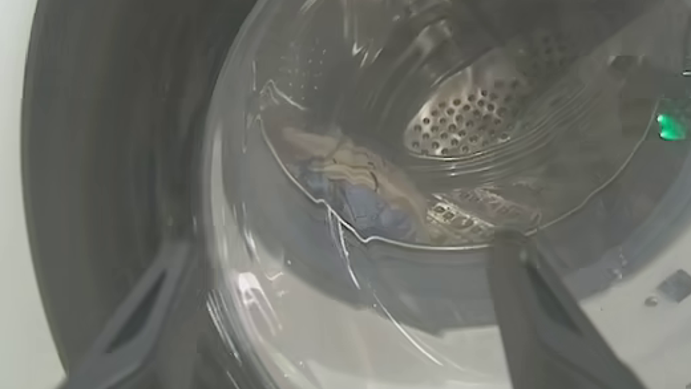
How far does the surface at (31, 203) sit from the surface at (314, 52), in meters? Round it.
Best guess: 0.18m.
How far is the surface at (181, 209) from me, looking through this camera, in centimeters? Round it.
The surface at (181, 209) sits about 36cm away.
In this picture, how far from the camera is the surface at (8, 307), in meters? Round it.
About 0.45m.
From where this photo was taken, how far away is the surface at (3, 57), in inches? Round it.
It's 14in away.
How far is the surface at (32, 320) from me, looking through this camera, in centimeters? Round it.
I'd say 46cm.
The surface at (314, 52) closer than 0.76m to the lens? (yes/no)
Yes
